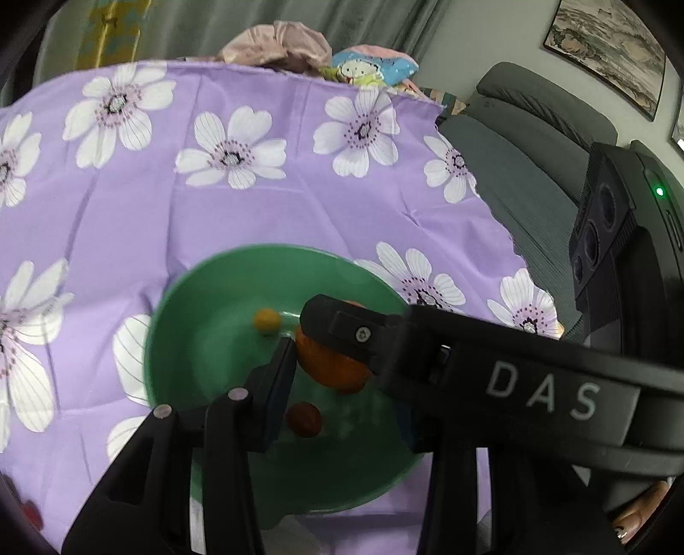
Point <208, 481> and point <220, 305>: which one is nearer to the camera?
point <208, 481>
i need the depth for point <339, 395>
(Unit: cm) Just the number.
21.8
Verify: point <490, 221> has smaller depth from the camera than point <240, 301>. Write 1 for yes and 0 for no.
0
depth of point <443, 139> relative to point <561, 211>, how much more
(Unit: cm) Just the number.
13.7
